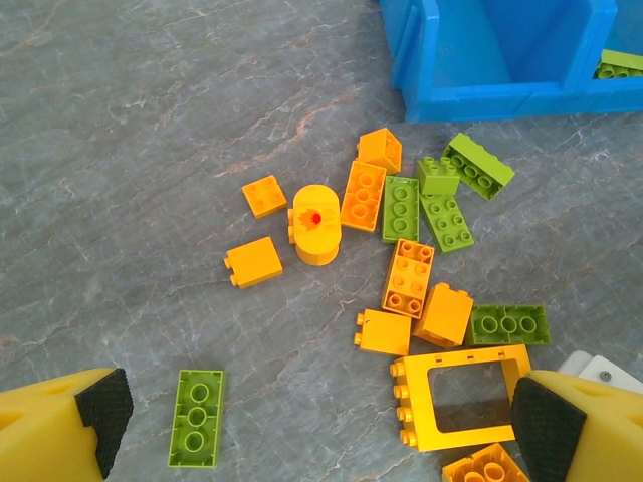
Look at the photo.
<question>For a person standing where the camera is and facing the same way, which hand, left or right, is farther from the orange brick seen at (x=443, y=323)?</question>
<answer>left</answer>
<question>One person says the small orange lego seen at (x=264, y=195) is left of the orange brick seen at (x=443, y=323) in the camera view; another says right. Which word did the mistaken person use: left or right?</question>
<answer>right</answer>
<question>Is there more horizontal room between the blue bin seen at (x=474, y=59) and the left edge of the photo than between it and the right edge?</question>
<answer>yes</answer>
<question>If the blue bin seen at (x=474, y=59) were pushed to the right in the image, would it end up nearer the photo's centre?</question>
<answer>no</answer>
